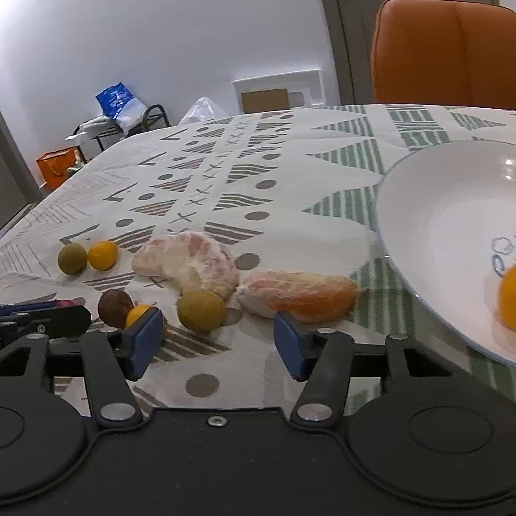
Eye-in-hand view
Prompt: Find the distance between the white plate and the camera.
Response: 0.194 metres.

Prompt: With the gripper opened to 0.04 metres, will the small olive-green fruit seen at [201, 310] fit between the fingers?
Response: Yes.

